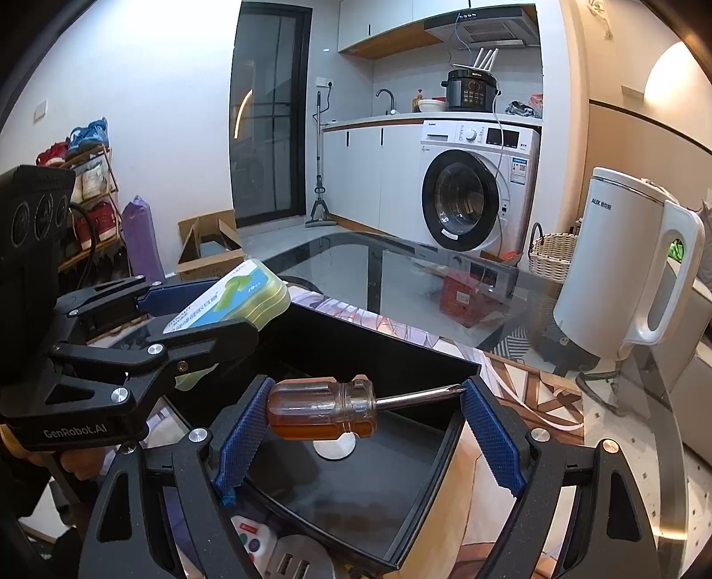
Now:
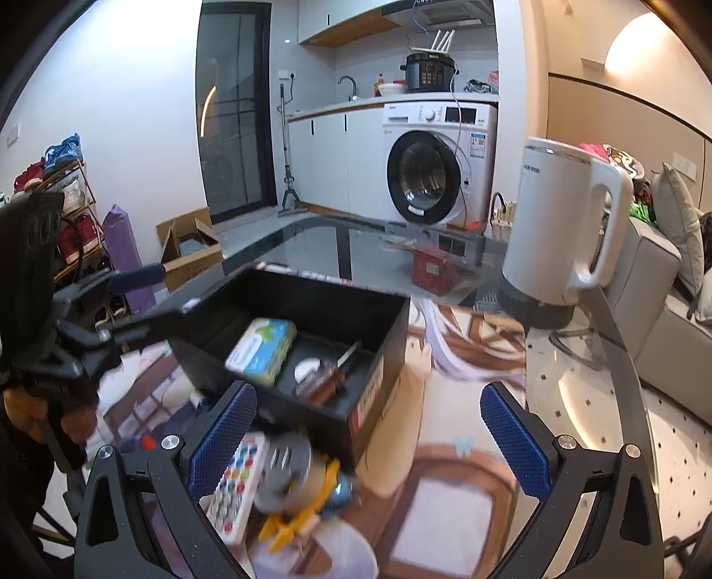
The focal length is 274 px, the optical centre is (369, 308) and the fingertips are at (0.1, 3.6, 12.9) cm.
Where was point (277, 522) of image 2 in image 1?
out of view
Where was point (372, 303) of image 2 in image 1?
[430, 365]
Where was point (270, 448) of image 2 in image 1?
[277, 548]
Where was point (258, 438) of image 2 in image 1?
[262, 532]
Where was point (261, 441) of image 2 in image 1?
[266, 536]
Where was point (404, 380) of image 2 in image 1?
[453, 459]
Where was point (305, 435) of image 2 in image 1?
[328, 549]
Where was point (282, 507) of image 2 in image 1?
out of view
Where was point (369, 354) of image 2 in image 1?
[418, 426]
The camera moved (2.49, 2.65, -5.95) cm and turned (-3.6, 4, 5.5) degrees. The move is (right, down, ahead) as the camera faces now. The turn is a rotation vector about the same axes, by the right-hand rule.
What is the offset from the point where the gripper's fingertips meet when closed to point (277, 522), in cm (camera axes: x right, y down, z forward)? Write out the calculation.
Same point in image 1: out of view, so can't triangulate
Depth ~ 12.6 cm
Right of the camera ~ -5.8 cm
Down from the camera ~ 13.5 cm
From the fingertips = (right, down, depth) - fingertips = (-5.8, 13.5, 12.6) - (0.1, 3.6, 12.9) = (-5.9, 9.9, -0.3) cm
Between the fingers? no
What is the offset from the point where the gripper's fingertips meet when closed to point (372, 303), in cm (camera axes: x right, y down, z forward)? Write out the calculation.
Same point in image 1: (430, 365)
Lens distortion: small
With the camera's turn undone = (430, 365) rotated by (3.6, -4, -5.5) degrees = (414, 342)
Shift in x = 414 - 372 = 42 px
Pixels from centre = 414 - 369 = 45 px
Depth = (focal length * move right - pixels from centre * move ahead) / shift = (274 * 2.49 - 45 * (-5.95)) / 42 = (682.26 - (-267.75)) / 42 = 950.01 / 42 = 22.6 cm
Right of the camera = (x - centre x) * depth / focal length = (372 - 369) * 22.6 / 274 = 0.2 cm
Down from the camera = (y - centre y) * depth / focal length = (303 - 308) * 22.6 / 274 = -0.4 cm
From the fingertips = (right, down, depth) - fingertips = (0.2, -0.4, 22.6) - (0.1, 3.6, 12.9) = (0.1, -4.0, 9.7) cm
Between the fingers? no
